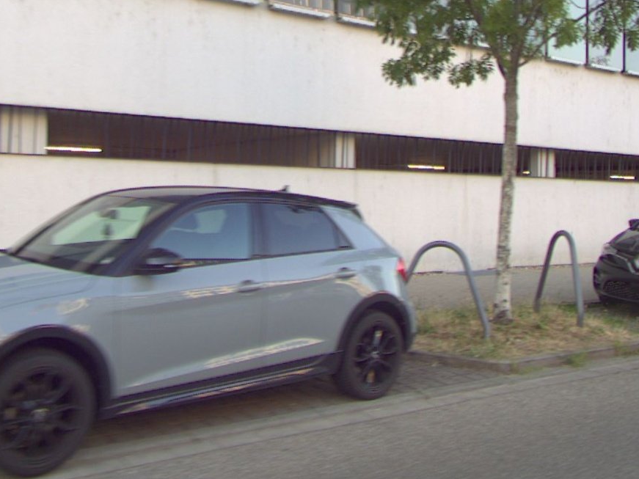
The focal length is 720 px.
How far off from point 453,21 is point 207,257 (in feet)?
19.1

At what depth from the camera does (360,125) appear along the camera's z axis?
40.1 feet

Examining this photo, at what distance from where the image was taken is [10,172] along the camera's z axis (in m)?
8.41

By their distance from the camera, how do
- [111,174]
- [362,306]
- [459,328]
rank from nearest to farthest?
[362,306] < [459,328] < [111,174]

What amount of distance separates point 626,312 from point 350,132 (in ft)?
16.6

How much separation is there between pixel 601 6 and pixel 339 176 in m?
4.88

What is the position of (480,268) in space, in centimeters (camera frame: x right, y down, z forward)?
(273, 45, 1333)

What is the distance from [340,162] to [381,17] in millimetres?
3665

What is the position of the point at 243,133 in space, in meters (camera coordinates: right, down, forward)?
(-1.45, -1.95, 13.69)

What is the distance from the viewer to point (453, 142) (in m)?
15.8

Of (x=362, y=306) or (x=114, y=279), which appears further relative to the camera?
(x=362, y=306)

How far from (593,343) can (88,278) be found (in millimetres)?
5201

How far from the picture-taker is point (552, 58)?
1553 cm

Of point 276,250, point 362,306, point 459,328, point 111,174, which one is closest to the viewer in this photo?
point 276,250

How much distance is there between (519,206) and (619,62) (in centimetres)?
464

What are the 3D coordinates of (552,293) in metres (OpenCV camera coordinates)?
(3.03, 0.66, 10.39)

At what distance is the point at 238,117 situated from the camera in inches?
419

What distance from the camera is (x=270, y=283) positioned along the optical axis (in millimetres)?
4665

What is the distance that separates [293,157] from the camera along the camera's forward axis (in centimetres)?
1289

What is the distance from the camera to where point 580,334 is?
756 cm

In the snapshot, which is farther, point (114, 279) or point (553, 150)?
point (553, 150)

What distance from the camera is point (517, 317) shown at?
7.80m

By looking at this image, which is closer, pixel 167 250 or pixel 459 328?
pixel 167 250
